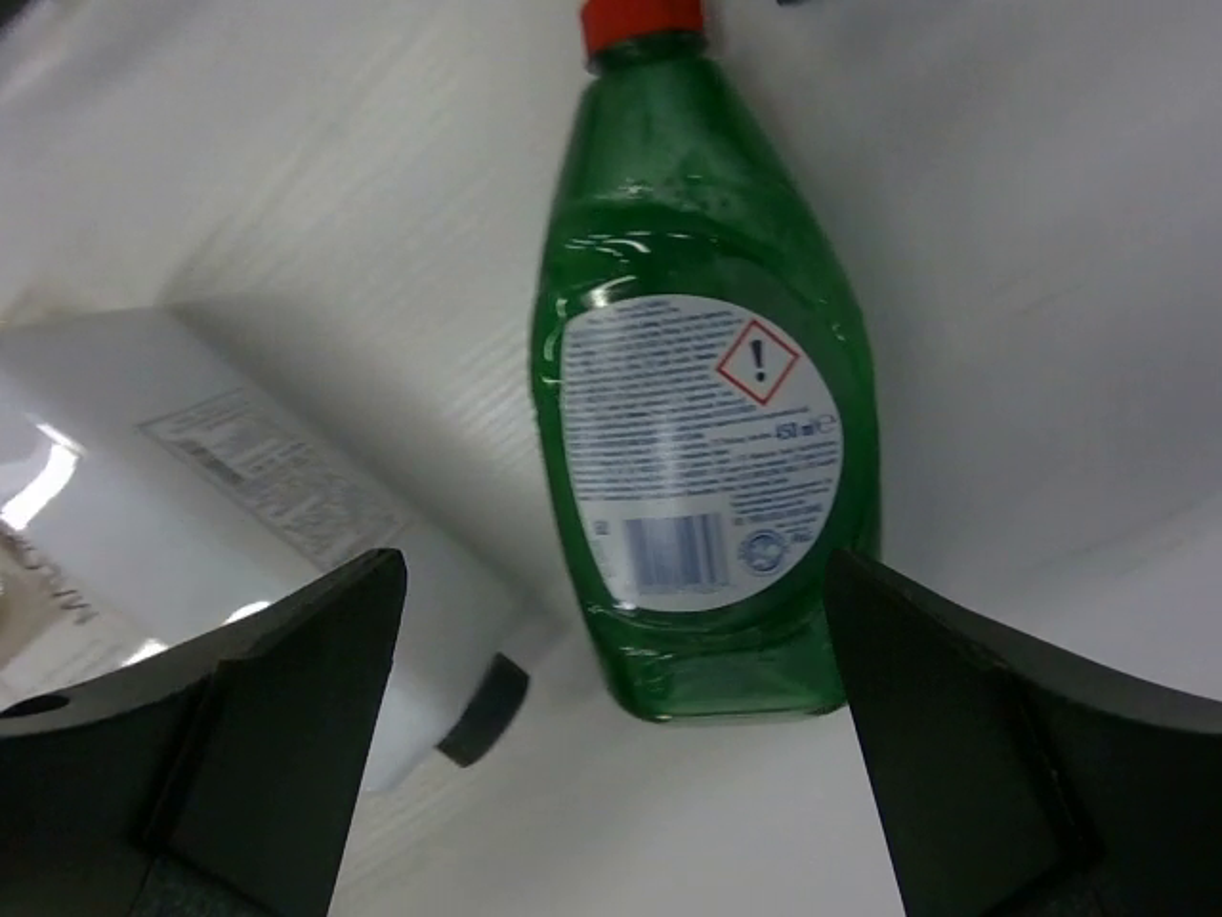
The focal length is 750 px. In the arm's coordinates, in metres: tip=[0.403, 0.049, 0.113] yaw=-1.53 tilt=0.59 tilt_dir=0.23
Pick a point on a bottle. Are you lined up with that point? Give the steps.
Bottle: pixel (701, 373)
Spot straight below the gripper: (637, 485)
Gap right in the picture ≈ 0.016 m
Gap up in the picture ≈ 0.029 m
Picture right, in the arm's axes = (cos(yaw), sin(yaw)) = (cos(-1.53), sin(-1.53)) = (0.041, -0.999)
Picture up, in the arm's axes = (-sin(yaw), cos(yaw)) = (0.999, 0.041)
Move = gap right × picture right + gap up × picture up = 0.016 × (0.041, -0.999) + 0.029 × (0.999, 0.041) = (0.030, -0.015) m
Target = tip + move = (0.403, 0.049) + (0.030, -0.015) = (0.433, 0.034) m
Distance to move = √(0.030² + (-0.015)²) = 0.034 m
Lined up (within 0.02 m)? 0.034 ≥ 0.02, so no
